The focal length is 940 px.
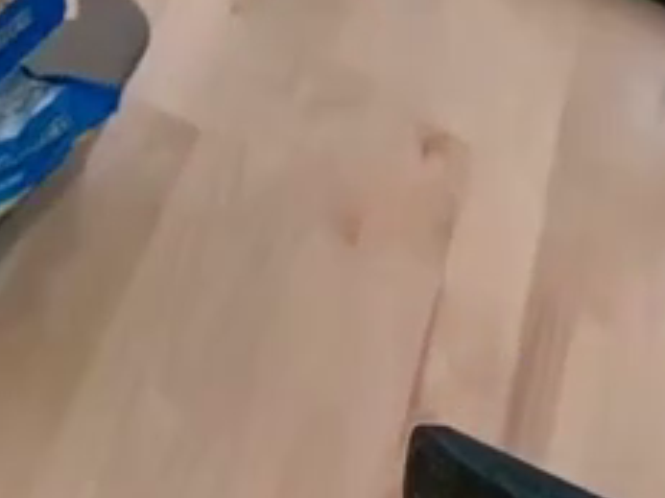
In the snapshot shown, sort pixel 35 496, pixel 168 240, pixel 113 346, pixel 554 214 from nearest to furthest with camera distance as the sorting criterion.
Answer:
1. pixel 35 496
2. pixel 113 346
3. pixel 168 240
4. pixel 554 214

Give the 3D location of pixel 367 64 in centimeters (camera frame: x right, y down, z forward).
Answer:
(1.6, -10.3, 55.1)

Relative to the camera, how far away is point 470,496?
10.0 cm

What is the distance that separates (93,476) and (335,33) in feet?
1.000

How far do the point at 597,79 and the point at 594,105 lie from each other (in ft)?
0.078

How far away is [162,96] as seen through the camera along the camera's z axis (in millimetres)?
477

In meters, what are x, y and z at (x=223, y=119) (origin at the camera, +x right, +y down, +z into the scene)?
(-0.057, -0.066, 0.485)

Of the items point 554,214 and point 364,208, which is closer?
point 364,208

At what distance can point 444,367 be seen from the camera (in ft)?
1.517

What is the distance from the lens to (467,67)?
1.924ft

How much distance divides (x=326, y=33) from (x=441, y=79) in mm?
72

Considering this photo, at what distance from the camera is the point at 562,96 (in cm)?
60.7

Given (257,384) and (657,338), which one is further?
(657,338)

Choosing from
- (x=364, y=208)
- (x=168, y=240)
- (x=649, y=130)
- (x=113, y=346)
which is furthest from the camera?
(x=649, y=130)

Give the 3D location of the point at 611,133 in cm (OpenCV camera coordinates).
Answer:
(15.9, -6.6, 60.7)

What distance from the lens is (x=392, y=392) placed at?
441 mm

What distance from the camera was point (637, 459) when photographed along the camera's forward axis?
483 mm

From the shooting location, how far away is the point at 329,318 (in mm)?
448

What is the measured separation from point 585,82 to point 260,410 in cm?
32.8

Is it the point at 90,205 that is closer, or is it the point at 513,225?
the point at 90,205

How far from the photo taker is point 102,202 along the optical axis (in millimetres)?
427

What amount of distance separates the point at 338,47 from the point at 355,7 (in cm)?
3.9

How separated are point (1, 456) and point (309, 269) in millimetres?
177
